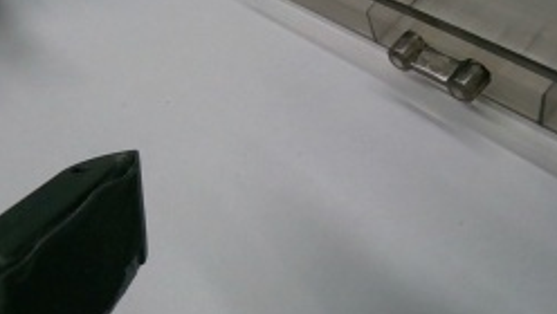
Query: Tell me the distance from the viewpoint to the small metal handle seen at (436, 63).
1) 0.110 metres 2) 0.157 metres
Result: 2
Query: Is the gap between the camera and the spot at pixel (108, 7) smaller than 0.36 metres?
1) Yes 2) No
Result: 1
Query: i need the depth for the spot at pixel (131, 247)
1) 0.084 metres 2) 0.169 metres 3) 0.340 metres 4) 0.041 metres
Result: 1
Query: I'd like the distance from the camera to the spot at pixel (75, 84).
1) 0.161 metres 2) 0.248 metres
Result: 2
Query: Depth-wise, which is further back, the spot at pixel (66, 259) or the spot at pixel (461, 294)?
1) the spot at pixel (461, 294) 2) the spot at pixel (66, 259)
Result: 1
Query: How far does the spot at pixel (398, 43) lie from the point of view of this shot?
1) 0.102 metres 2) 0.267 metres 3) 0.165 metres
Result: 3
